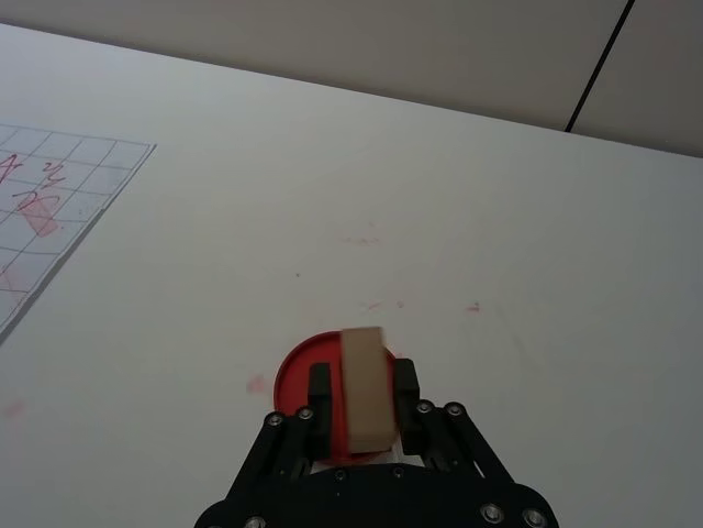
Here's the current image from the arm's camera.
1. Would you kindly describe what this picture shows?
A black two-fingered gripper is positioned around a tan rectangular block over a round red object on a white surface, with a gridded sheet bearing red handwriting at the left.
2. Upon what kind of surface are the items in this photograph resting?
They are resting on a smooth white surface with a few faint reddish marks.
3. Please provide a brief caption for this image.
Gripper around a tan block above a red dish
4. Find the distance between the spot at (58, 42) and the camera.
40.4 cm.
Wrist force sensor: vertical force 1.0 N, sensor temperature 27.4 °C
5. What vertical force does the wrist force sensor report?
The wrist force sensor reports a vertical force of 1.0 N.
